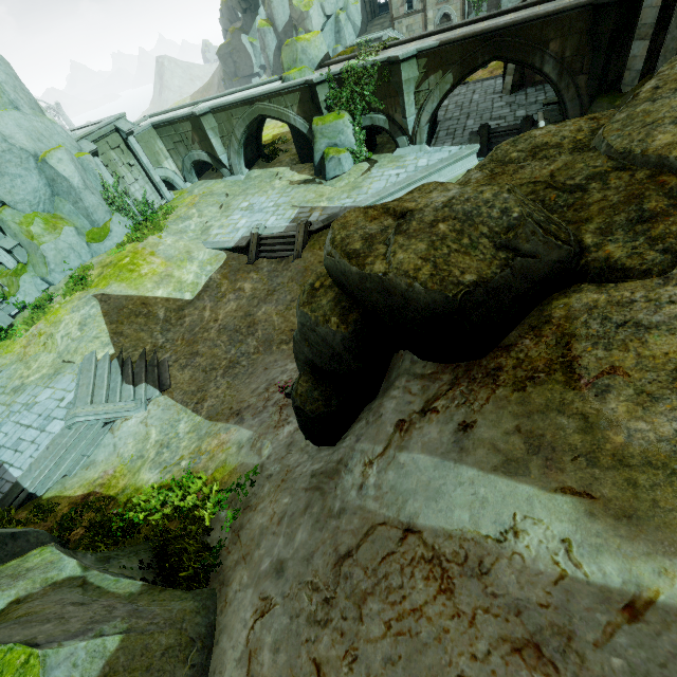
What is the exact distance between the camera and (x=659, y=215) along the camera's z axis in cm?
374

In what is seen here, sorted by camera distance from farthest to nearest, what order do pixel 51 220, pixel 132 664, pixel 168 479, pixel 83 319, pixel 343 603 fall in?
pixel 51 220, pixel 83 319, pixel 168 479, pixel 132 664, pixel 343 603

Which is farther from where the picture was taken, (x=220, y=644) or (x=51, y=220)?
(x=51, y=220)

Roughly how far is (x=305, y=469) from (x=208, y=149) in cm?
2795

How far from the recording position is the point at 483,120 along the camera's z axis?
21828 mm

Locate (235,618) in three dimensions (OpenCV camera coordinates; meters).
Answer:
(-1.45, 3.94, 4.77)

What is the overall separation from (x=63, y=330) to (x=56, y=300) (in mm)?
3150

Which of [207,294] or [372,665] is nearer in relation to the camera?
[372,665]

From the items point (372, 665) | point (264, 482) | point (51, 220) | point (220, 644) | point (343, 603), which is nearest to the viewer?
point (372, 665)

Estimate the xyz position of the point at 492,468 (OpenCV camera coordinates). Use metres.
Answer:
(1.51, 1.27, 3.31)

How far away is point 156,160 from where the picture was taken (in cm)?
2669

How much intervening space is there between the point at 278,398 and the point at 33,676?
25.7ft

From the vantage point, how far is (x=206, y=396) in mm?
13273

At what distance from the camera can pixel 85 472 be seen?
11805 millimetres

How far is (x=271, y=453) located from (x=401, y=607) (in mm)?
5370

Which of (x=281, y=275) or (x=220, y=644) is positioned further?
(x=281, y=275)

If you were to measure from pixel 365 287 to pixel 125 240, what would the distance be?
22887mm

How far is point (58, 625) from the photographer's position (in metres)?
4.17

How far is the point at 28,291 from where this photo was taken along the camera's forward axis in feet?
63.5

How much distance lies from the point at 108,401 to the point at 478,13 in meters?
57.6

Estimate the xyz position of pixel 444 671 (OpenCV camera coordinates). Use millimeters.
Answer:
(832, 2605, 2650)

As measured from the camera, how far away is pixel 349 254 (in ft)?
14.5

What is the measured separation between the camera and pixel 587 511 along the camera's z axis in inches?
104
